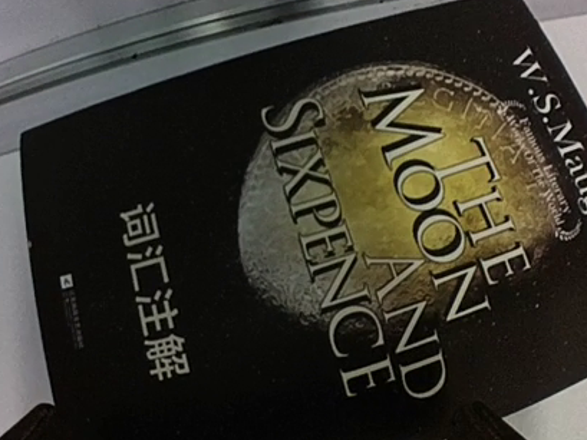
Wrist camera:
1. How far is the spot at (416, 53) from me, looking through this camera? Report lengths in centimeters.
Estimated at 12.8 cm.
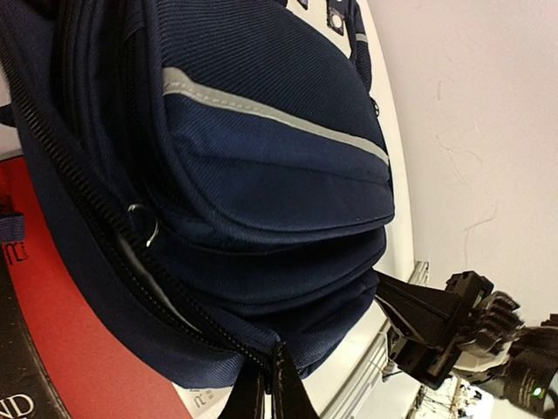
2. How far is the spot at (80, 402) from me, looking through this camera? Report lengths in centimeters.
Estimated at 14.0 cm.
